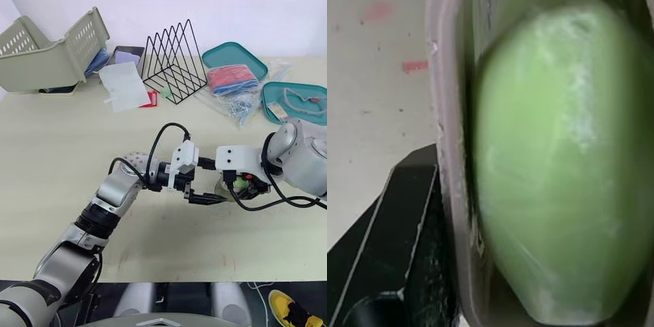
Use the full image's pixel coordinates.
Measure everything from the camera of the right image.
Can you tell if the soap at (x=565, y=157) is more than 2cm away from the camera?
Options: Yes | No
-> Yes
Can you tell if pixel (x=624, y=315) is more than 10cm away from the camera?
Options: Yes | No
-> No
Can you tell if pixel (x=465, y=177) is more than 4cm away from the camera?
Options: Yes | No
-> Yes
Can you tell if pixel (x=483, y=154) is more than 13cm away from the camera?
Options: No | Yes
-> No
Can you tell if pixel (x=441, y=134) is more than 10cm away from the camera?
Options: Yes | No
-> No
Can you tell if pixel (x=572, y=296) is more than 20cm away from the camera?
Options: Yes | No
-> No
